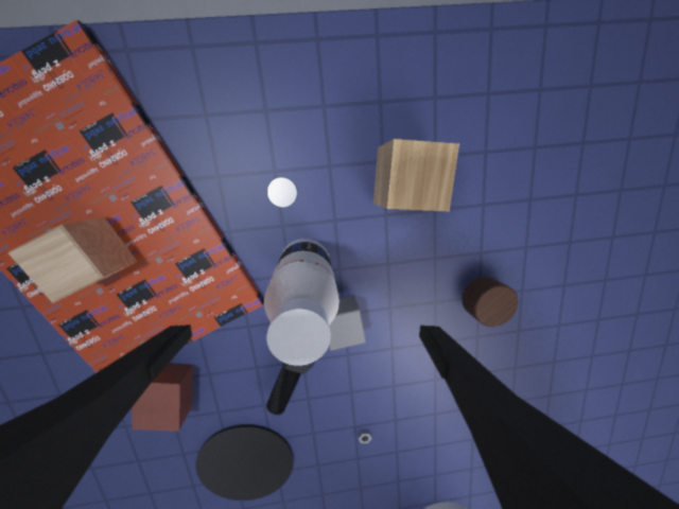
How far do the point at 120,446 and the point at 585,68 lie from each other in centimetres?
56.9

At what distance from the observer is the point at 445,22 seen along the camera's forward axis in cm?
21.6

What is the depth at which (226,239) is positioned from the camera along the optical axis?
24.2cm

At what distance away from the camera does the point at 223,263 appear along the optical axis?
0.237 m

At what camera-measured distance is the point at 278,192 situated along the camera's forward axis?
234 millimetres

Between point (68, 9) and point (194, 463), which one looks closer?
point (194, 463)

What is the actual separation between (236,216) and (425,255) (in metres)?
0.178

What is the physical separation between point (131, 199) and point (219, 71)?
121mm

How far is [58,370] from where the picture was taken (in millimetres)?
258

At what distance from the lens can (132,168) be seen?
212 mm

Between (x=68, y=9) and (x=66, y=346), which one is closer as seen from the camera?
(x=66, y=346)

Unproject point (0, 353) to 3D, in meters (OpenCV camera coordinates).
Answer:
(-0.307, 0.090, 0.248)

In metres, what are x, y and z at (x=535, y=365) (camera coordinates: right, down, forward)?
(0.222, 0.126, 0.311)

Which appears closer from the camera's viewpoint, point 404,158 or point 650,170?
point 404,158

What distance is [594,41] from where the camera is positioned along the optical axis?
230 millimetres

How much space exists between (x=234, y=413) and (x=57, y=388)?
16.6 cm

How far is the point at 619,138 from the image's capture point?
0.253m

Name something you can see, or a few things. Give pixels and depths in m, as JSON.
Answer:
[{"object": "block", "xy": [415, 175], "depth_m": 0.197}, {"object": "coin", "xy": [282, 192], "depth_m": 0.234}, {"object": "cylinder", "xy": [490, 301], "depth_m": 0.255}, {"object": "book", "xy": [117, 177], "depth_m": 0.212}, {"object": "cube", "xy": [346, 325], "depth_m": 0.237}, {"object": "bolt", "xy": [285, 386], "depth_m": 0.258}]
